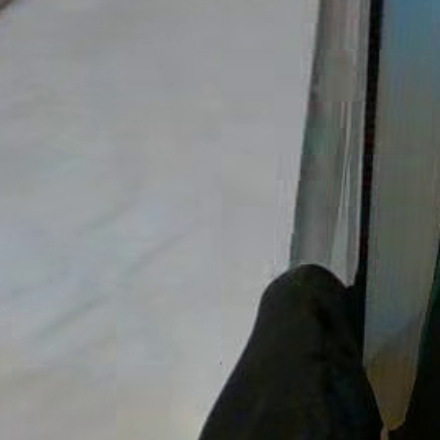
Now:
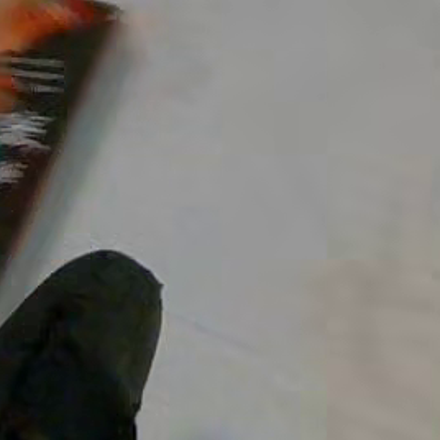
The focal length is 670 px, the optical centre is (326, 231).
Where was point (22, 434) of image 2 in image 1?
on the gripper
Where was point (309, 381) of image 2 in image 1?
out of view
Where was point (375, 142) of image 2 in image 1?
hidden
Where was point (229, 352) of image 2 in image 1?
out of view
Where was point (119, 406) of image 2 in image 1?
on the gripper
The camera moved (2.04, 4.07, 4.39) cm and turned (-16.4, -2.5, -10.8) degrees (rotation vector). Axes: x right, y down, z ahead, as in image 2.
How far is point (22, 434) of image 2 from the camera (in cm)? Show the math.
In image 1: it moves with the camera, so can't triangulate
Estimated depth: about 6.3 cm
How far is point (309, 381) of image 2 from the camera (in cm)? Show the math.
In image 1: out of view, so can't triangulate
Estimated depth: about 22.3 cm
